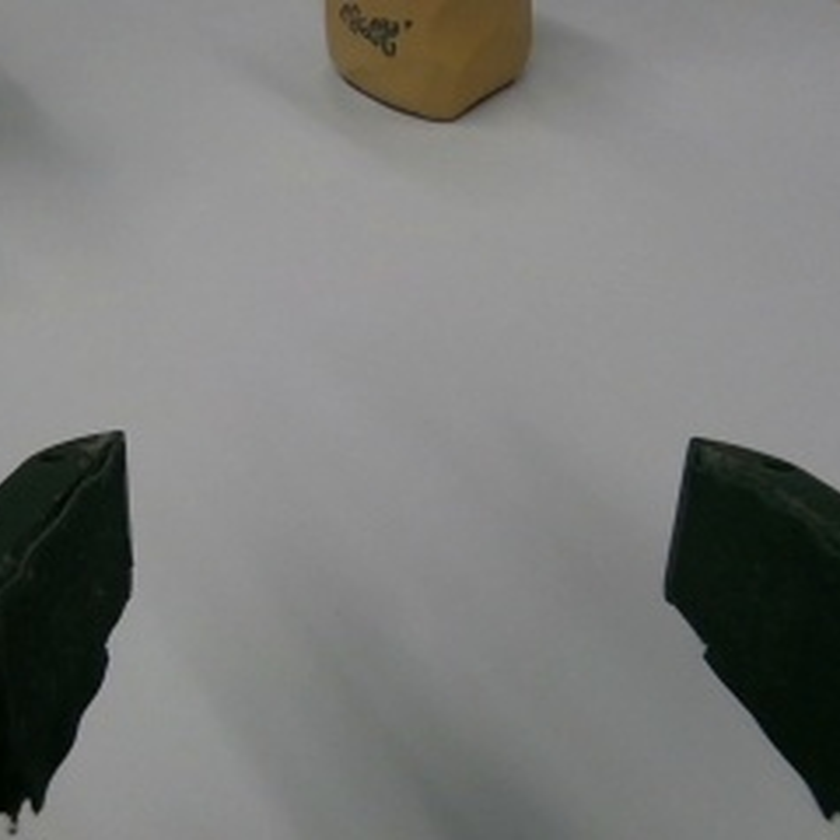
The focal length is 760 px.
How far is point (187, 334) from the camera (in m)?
0.248
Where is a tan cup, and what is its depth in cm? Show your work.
Pixel: (425, 54)
Endpoints: (334, 59), (526, 59)
Span in pixels = 526 - 334 = 192 px
True span ≈ 7.7 cm
Distance = focal length × true span / span in pixels = 760 × 7.7 / 192 = 30.5 cm
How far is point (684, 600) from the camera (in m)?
0.099
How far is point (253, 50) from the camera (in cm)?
35.6
